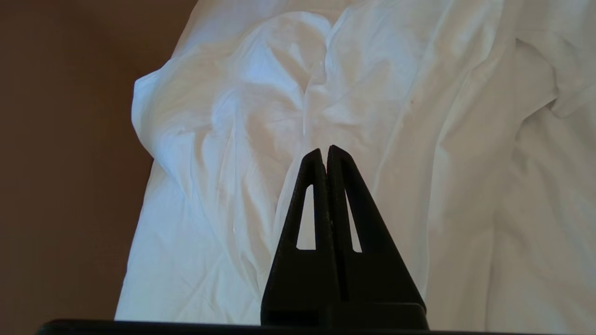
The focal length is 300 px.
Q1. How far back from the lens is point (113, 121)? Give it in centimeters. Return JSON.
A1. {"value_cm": 179.1}

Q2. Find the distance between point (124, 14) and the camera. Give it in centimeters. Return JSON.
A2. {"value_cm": 187.7}

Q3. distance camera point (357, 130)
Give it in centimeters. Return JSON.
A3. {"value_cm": 33.2}

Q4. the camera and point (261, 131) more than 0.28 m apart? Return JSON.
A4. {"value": true}

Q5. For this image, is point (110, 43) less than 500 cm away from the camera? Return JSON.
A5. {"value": true}

